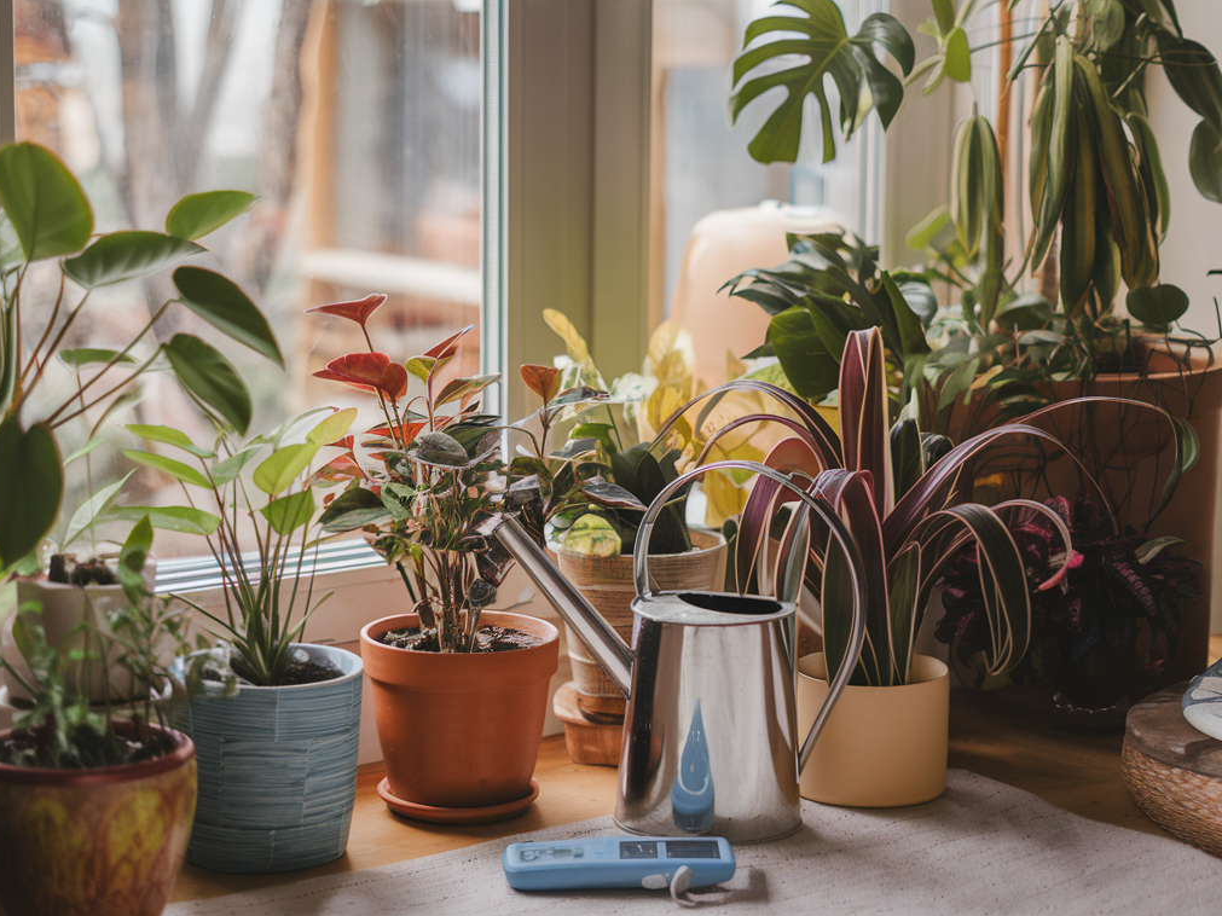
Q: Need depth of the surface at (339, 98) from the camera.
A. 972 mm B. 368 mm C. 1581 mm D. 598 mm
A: C
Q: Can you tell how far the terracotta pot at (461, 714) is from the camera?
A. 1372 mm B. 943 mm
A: A
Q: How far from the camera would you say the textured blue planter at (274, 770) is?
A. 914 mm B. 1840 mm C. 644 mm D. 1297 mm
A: D
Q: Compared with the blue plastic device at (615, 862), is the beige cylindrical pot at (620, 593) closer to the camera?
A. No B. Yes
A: A
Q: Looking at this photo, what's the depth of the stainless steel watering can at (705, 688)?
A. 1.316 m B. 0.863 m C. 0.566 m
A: A
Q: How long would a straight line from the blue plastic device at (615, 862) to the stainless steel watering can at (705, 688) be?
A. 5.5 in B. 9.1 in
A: A
